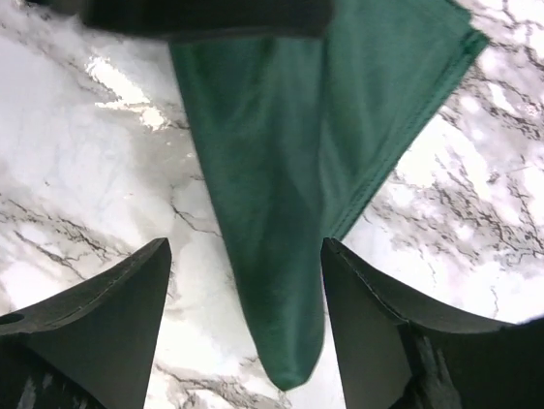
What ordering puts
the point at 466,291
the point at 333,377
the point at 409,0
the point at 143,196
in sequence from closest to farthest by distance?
the point at 409,0, the point at 143,196, the point at 466,291, the point at 333,377

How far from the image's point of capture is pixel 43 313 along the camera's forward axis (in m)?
0.078

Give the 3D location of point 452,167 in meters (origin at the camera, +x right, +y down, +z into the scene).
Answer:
(0.089, -0.019, 0.190)

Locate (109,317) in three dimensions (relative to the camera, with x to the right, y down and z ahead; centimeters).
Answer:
(-3.9, 2.7, 9.1)

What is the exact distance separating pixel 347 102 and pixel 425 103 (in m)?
0.036

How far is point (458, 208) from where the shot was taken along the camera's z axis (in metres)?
0.198

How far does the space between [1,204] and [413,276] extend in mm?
223

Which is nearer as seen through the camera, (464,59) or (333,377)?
(464,59)

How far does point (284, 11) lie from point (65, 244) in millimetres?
166

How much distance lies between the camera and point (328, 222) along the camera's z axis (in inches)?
7.74

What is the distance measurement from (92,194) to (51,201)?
22 mm

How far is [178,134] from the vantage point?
0.180 meters

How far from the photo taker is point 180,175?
188 mm

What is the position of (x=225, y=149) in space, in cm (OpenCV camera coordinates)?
(-2.2, -2.6, 17.7)

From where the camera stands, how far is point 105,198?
191mm

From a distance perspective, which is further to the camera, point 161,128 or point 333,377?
point 333,377

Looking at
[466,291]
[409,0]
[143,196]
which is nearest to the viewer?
[409,0]

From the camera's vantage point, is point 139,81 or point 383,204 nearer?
point 139,81

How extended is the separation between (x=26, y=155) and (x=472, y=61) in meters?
0.216

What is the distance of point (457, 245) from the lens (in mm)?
206

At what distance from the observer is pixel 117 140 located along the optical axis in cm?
18.0

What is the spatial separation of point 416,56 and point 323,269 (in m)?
0.104

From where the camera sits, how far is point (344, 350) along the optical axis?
0.116m
